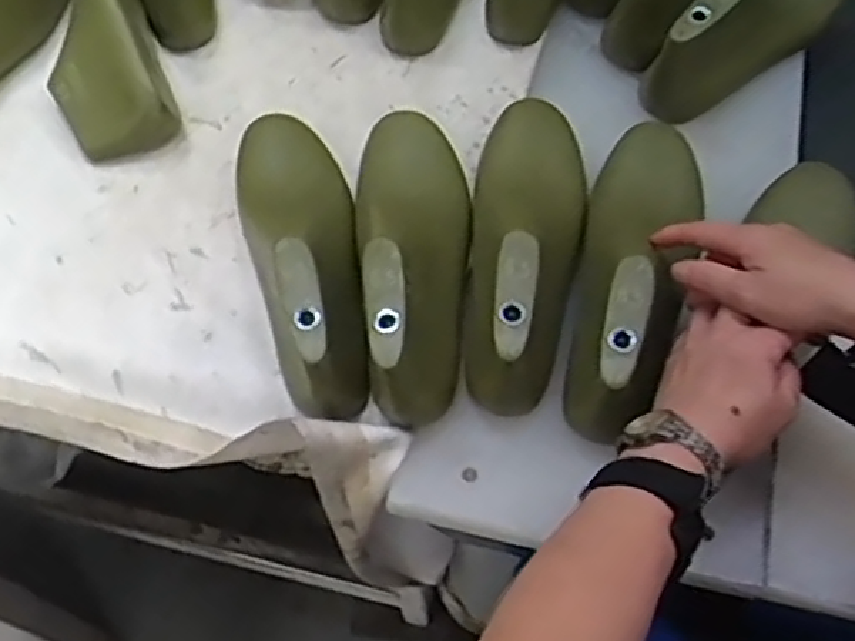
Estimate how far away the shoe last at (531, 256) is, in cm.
62.5
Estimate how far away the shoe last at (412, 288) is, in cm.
62.2
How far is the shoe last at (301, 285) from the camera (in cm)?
63.0
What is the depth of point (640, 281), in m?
0.585
